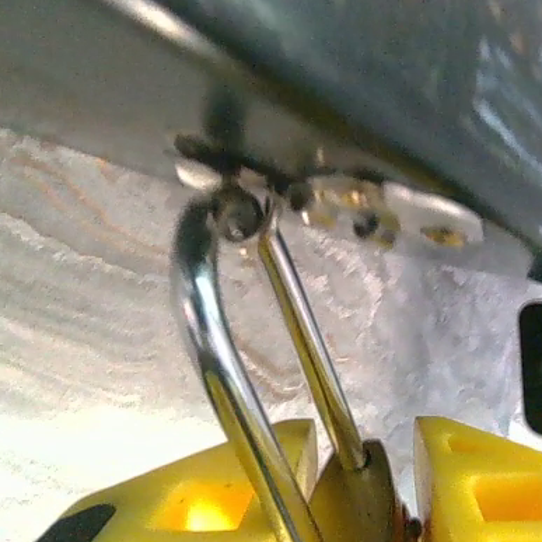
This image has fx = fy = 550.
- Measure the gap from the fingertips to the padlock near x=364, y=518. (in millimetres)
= 19
